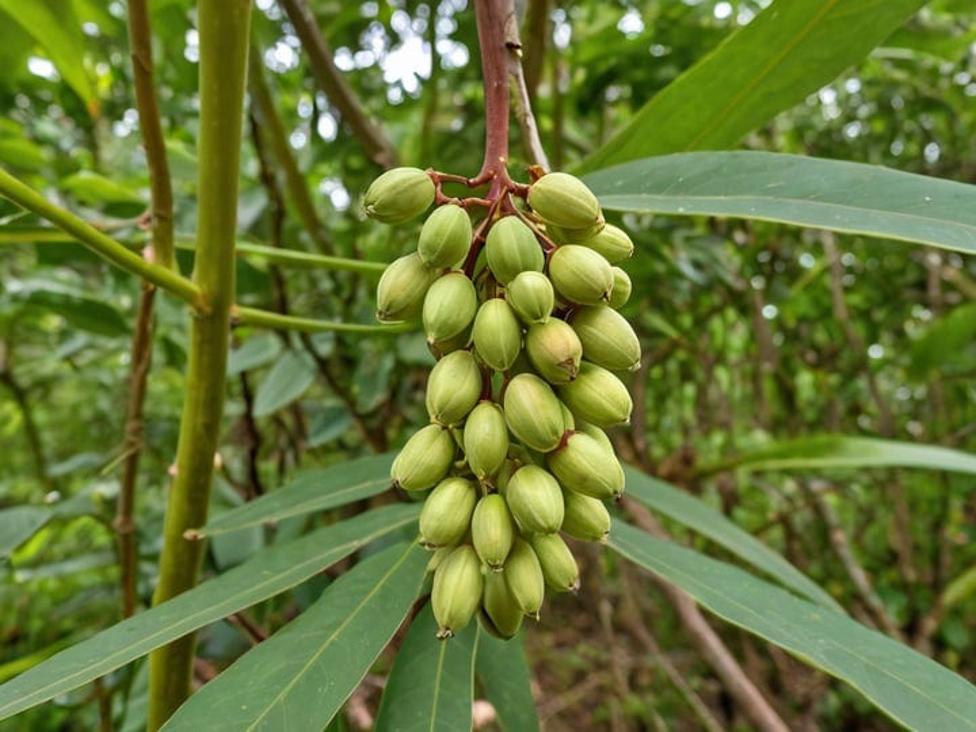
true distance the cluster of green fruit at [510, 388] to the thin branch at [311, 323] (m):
0.091
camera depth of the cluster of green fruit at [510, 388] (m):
0.253
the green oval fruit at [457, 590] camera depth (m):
0.255
